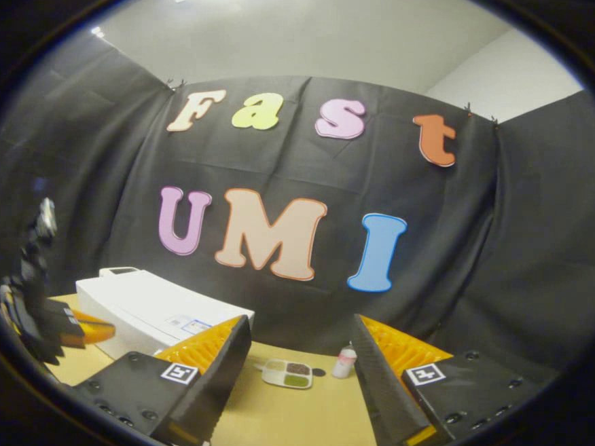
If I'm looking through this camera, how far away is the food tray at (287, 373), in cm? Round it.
The food tray at (287, 373) sits 56 centimeters from the camera.
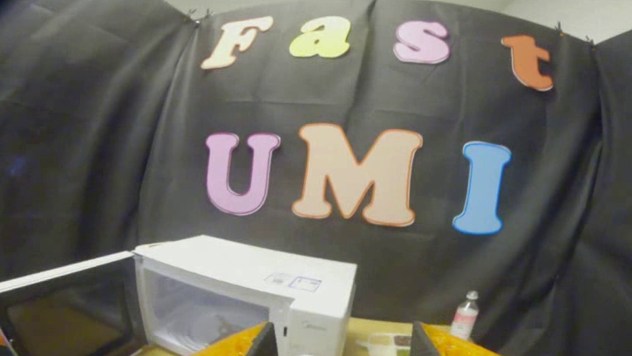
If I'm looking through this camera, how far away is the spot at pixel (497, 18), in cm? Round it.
The spot at pixel (497, 18) sits 74 centimeters from the camera.
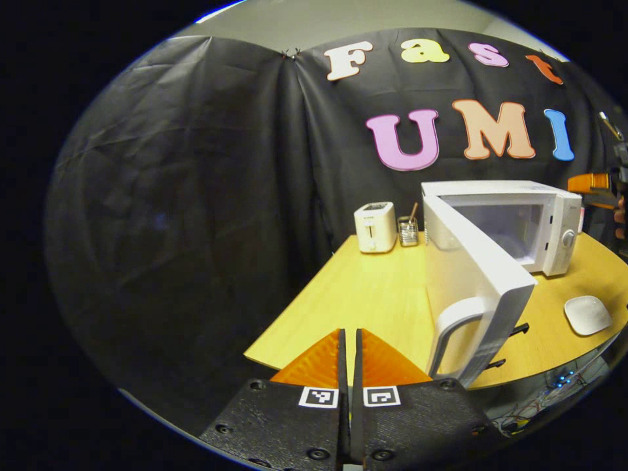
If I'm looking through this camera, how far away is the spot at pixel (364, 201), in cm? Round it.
The spot at pixel (364, 201) sits 90 centimeters from the camera.
